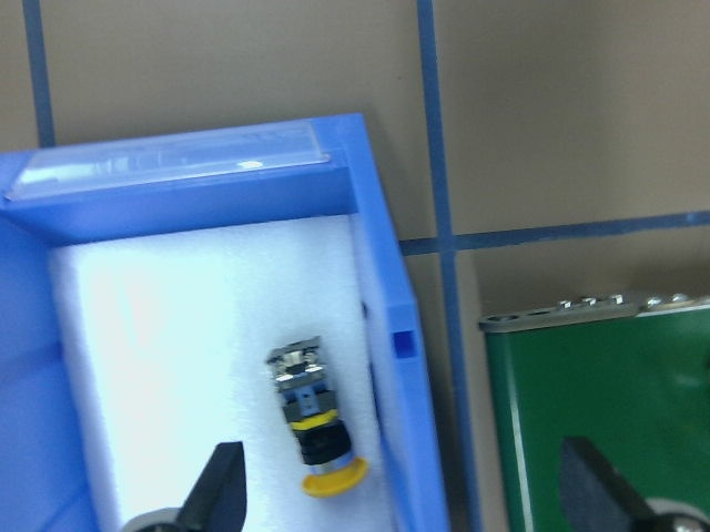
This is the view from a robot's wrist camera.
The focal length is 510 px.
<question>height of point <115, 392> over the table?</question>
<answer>approximately 26 mm</answer>
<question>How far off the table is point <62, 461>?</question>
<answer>approximately 42 mm</answer>
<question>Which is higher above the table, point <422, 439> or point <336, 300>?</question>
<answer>point <422, 439></answer>
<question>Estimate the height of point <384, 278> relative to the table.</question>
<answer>approximately 128 mm</answer>
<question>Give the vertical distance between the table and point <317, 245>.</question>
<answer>approximately 25 mm</answer>
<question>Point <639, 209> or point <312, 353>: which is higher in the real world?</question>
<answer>point <312, 353></answer>
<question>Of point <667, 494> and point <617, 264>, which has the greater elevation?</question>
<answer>point <667, 494></answer>
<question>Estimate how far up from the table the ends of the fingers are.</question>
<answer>approximately 169 mm</answer>
